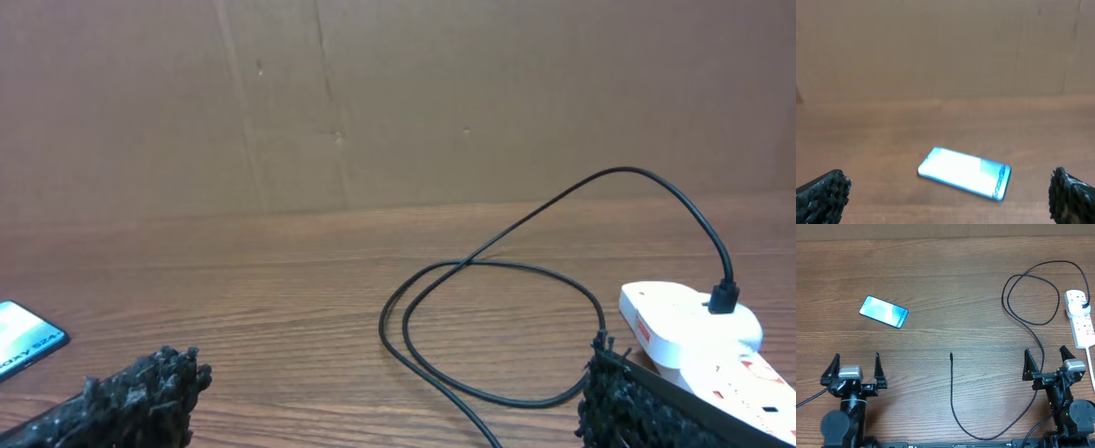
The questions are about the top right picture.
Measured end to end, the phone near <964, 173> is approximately 15.7 centimeters.
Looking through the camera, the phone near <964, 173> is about 38.0 centimeters away.
